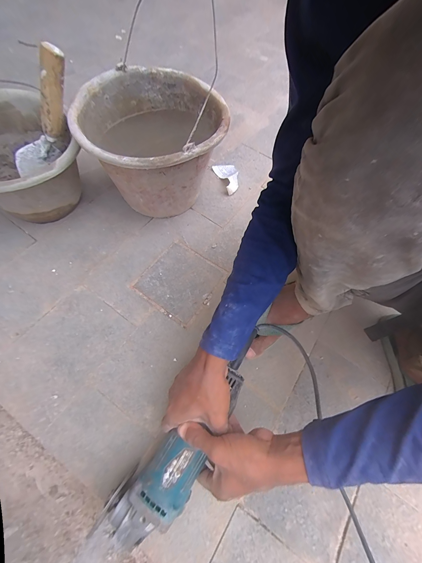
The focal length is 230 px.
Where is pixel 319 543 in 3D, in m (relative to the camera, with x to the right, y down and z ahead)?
(0.156, 0.379, 0.336)

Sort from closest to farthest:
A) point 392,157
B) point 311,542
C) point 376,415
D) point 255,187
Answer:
point 392,157, point 376,415, point 311,542, point 255,187

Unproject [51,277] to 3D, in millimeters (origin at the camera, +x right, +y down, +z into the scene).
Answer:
(-327, -8, 476)

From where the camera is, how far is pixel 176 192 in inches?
19.39

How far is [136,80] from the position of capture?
49.3 cm

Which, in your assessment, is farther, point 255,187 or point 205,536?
point 255,187

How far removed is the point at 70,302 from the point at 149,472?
0.325 meters

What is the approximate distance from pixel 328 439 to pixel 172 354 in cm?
27.6

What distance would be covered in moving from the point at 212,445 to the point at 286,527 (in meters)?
0.221

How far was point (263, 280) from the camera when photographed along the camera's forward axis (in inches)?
11.44

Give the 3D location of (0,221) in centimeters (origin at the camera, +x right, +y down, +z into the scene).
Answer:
(-45.9, -13.1, 50.7)

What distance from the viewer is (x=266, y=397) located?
1.362 ft

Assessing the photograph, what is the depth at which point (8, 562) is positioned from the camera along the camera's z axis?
1.036 ft

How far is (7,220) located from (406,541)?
91.9cm

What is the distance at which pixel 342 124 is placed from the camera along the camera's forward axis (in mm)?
113

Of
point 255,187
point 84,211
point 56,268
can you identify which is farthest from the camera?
point 255,187

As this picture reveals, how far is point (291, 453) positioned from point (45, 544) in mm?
381

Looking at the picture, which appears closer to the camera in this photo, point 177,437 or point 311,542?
point 177,437

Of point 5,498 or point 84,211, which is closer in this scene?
point 5,498

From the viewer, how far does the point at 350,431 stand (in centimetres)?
23.6

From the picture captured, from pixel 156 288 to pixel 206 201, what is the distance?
0.882ft

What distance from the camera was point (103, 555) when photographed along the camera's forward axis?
0.325 metres

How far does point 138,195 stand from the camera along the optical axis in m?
0.489
